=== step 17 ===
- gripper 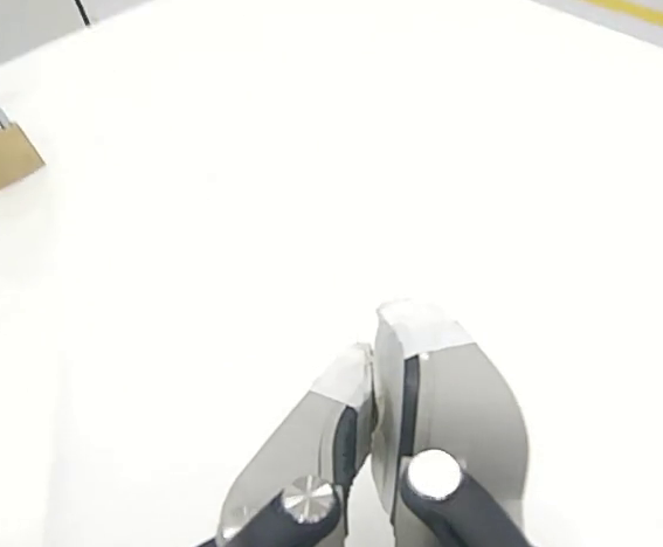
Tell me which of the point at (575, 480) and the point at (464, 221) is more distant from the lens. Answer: Comparing how far the point at (575, 480) and the point at (464, 221) are from the camera, the farther is the point at (464, 221).
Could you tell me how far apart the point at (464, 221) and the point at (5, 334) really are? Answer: The distance of the point at (464, 221) from the point at (5, 334) is about 25.1 cm.
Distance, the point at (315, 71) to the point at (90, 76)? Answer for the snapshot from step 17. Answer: From the point at (315, 71) to the point at (90, 76) it is 21.0 cm.
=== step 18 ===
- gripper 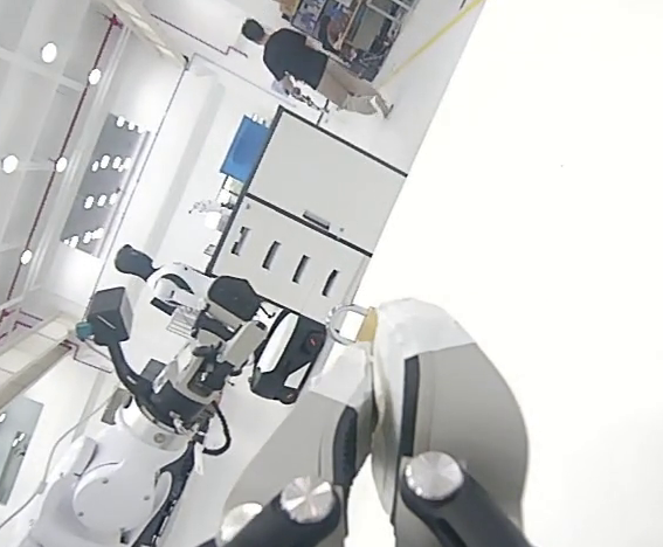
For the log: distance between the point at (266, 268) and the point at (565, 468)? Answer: The point at (266, 268) and the point at (565, 468) sit about 184.5 cm from each other.
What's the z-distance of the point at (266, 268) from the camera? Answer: Looking through the camera, the point at (266, 268) is about 203.6 cm away.
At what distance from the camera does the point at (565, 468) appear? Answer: From where the picture was taken, the point at (565, 468) is about 22.4 cm away.
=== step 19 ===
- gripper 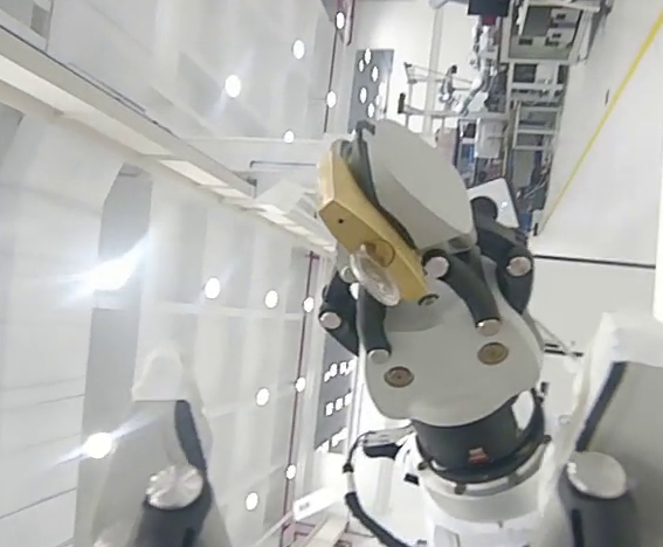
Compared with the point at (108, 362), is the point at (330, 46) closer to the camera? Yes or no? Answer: no
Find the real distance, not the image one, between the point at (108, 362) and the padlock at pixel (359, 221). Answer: The padlock at pixel (359, 221) lies at a distance from the point at (108, 362) of about 464.1 cm.
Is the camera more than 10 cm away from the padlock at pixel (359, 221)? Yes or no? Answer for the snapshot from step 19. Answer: yes
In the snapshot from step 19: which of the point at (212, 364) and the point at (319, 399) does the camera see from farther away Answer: Between the point at (212, 364) and the point at (319, 399), the more distant from the lens is the point at (319, 399).
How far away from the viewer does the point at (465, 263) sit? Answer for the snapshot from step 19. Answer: The point at (465, 263) lies at roughly 23.8 cm from the camera.
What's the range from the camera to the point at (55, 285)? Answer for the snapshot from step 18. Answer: The point at (55, 285) has a depth from the camera of 559.8 cm.
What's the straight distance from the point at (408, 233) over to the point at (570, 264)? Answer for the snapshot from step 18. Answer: The vector from the point at (408, 233) to the point at (570, 264) has a length of 30.6 cm.
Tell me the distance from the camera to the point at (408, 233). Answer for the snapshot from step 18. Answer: Seen from the camera, the point at (408, 233) lies at a depth of 58.7 cm.
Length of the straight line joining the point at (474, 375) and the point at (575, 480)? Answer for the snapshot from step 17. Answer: The Euclidean distance from the point at (474, 375) to the point at (575, 480) measures 12.0 cm.
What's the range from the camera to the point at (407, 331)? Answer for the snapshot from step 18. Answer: From the lens, the point at (407, 331) is about 10.9 cm away.
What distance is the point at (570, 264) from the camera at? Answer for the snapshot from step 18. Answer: The range from the camera to the point at (570, 264) is 28.7 cm.
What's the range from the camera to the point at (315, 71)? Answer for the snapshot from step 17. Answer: The distance between the lens and the point at (315, 71) is 42.9 cm.
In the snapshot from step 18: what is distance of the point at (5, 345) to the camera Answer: The range from the camera to the point at (5, 345) is 545.9 cm.
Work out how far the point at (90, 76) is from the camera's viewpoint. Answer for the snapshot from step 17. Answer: Judging by eye, the point at (90, 76) is 50.1 cm from the camera.
